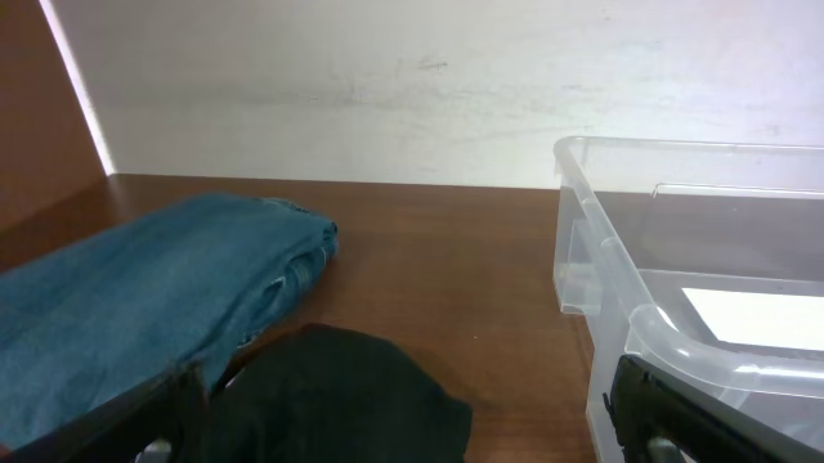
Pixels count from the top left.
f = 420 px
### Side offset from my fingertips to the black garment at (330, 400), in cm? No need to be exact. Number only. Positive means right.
-5

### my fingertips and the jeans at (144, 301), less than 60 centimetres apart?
Yes

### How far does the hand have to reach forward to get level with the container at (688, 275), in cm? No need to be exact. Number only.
28

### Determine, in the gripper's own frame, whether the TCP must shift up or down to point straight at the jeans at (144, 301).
down

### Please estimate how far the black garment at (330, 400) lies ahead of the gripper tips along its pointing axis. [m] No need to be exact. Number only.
0.11

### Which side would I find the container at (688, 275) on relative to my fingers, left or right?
right

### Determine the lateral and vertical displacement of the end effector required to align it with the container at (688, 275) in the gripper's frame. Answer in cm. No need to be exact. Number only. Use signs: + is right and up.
[27, -15]

